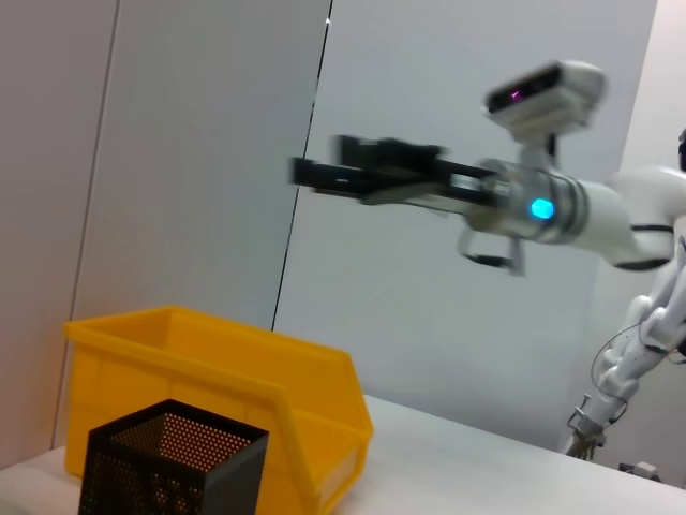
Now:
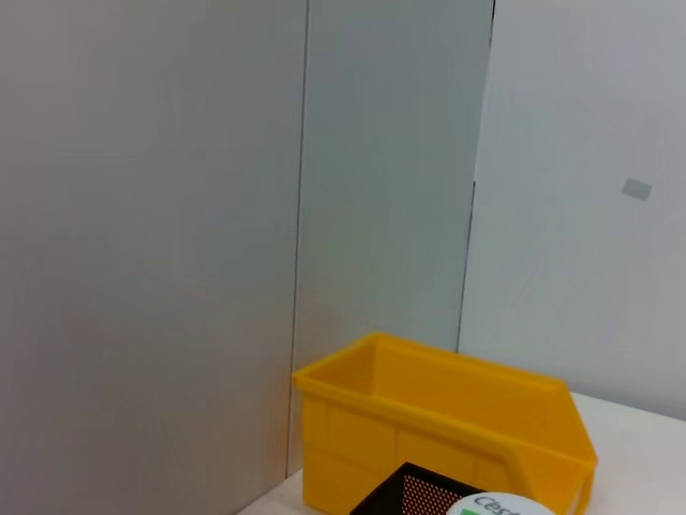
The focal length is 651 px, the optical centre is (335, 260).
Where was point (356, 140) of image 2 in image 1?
[170, 103]
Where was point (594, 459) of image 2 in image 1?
[370, 430]
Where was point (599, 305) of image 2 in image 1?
[401, 313]
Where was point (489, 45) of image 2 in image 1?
[320, 60]
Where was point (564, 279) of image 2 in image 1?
[372, 287]
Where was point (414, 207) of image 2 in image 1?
[231, 193]
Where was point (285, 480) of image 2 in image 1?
[50, 451]
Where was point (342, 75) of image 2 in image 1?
[159, 32]
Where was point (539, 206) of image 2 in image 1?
[355, 216]
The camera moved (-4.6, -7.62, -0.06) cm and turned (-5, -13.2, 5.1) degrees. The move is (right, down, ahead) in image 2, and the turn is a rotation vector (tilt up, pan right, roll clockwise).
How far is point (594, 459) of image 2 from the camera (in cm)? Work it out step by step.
Same point in image 1: (370, 430)
Lens distortion: small
Corrected for the turn = (370, 430) rotated by (5, 13.2, -5.1) degrees = (536, 366)
Parallax in y = 366 - 459 = -93 px
Pixels from centre = 366 - 260 = 106 px
Depth = (focal length · move down - pixels from centre · move ahead) / parallax = (651 · (-7.62) - 106 · (-0.06)) / (-93) = (-4960.62 - (-6.36)) / (-93) = -4954.26 / (-93) = 53.3 cm
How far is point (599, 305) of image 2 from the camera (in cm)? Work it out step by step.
Same point in image 1: (401, 313)
Lens distortion: small
Corrected for the turn = (401, 313) rotated by (5, 13.2, -5.1) degrees = (561, 244)
Parallax in y = 244 - 305 = -61 px
Pixels from centre = 244 - 260 = -16 px
Depth = (focal length · move down - pixels from centre · move ahead) / parallax = (651 · (-7.62) - (-16) · (-0.06)) / (-61) = (-4960.62 - 0.96) / (-61) = -4961.58 / (-61) = 81.3 cm
